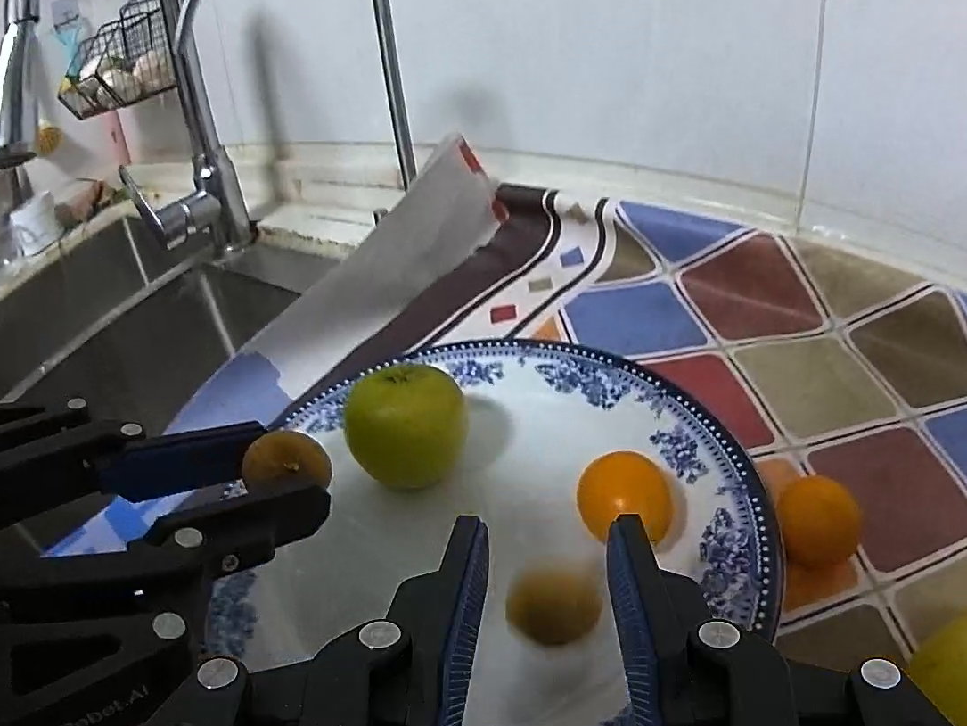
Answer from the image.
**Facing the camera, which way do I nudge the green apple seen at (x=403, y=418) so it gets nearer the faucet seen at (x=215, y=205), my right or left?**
Right

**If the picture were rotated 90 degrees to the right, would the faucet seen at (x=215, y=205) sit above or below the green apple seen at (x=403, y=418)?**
Above

